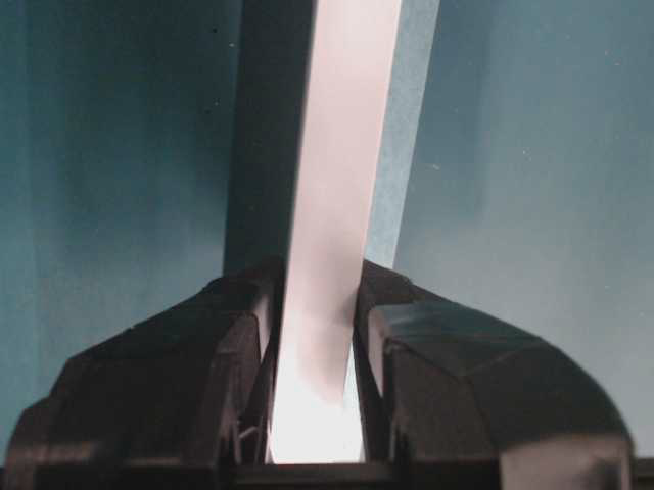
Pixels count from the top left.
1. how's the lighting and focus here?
the image is a bit soft, with the gripper blurry up close and a bright, washed-out spot near the bottom of the photo.
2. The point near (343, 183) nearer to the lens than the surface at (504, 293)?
yes
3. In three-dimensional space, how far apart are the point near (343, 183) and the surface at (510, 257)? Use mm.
Roughly 80 mm in a straight line.
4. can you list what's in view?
dark gripper fingers, a pale pinkish strip, a teal-blue surface with small specks
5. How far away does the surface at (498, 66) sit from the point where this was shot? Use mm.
The depth is 167 mm.
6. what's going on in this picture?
a dark two-fingered gripper is closed around a long, pale pinkish strip over a teal-blue surface.
